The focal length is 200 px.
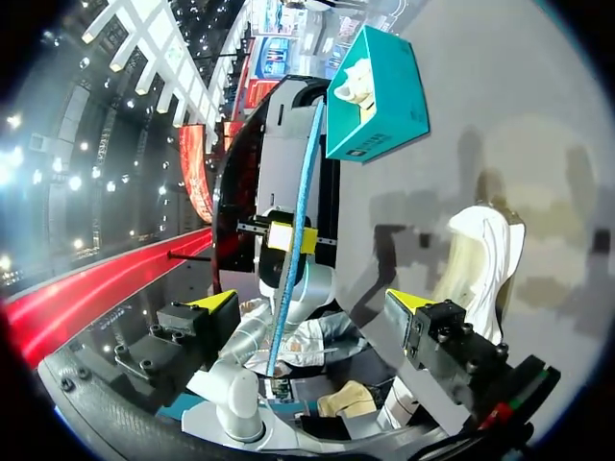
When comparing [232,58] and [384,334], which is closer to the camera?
[384,334]

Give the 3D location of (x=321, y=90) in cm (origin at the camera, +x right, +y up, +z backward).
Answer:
(14.4, 196.3, -261.3)

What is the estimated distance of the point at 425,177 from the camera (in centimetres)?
39.0

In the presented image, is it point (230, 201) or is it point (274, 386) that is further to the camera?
point (274, 386)

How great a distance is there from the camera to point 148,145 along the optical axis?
407.1 centimetres

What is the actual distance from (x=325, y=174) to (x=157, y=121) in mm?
5442

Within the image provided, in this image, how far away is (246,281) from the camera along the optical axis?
260.4 centimetres

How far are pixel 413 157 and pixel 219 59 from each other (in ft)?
28.075

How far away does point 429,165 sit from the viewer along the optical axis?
1.231ft

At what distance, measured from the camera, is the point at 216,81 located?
5520 mm

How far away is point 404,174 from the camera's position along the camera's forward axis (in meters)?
0.470

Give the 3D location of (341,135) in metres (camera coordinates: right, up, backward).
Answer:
(0.108, 0.311, -0.690)

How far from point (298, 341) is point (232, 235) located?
1.785 m

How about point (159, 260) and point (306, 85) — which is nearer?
point (306, 85)

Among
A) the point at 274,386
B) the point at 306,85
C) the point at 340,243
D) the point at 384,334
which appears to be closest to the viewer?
the point at 384,334

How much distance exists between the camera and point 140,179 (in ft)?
13.238

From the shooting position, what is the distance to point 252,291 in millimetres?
2606

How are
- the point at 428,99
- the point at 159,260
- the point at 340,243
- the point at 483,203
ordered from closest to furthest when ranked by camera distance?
the point at 483,203
the point at 428,99
the point at 340,243
the point at 159,260

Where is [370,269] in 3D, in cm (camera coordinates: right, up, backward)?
(19.3, -15.8, -63.9)

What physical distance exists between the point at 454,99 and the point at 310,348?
164.2 centimetres

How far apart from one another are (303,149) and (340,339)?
2279 millimetres

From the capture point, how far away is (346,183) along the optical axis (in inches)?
35.00

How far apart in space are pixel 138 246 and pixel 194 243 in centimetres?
200.8
